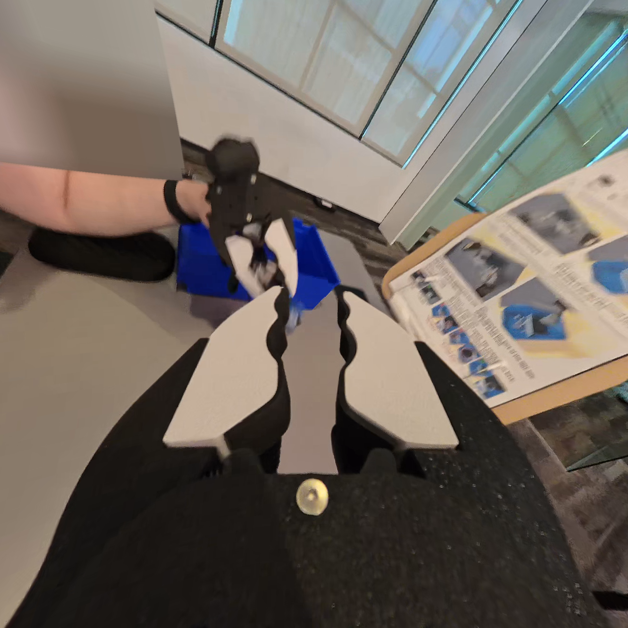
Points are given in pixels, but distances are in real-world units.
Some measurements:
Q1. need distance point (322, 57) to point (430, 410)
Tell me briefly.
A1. ~3.21 metres

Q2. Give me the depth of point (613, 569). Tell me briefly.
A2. Around 1.59 metres.

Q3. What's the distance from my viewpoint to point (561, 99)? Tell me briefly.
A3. About 3.13 metres.

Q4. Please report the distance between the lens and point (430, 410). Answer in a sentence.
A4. I'd estimate 0.07 metres.

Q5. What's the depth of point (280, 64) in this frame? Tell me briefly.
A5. Somewhere near 2.28 metres.

